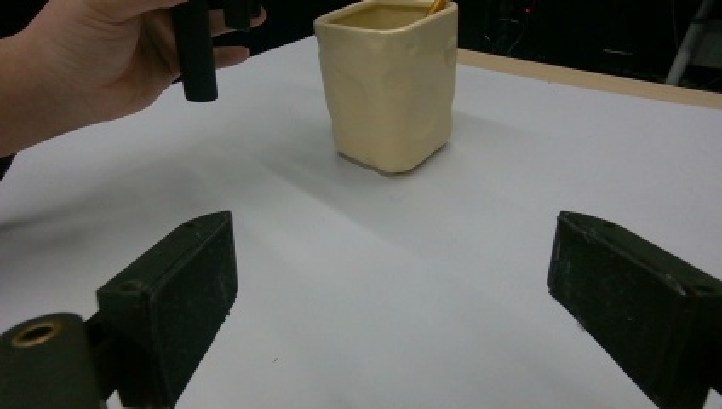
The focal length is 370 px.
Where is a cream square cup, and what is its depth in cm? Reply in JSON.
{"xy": [387, 46], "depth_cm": 22.4}
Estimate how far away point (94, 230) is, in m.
0.278
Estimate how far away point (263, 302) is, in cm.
21.0
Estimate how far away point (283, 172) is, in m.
0.312
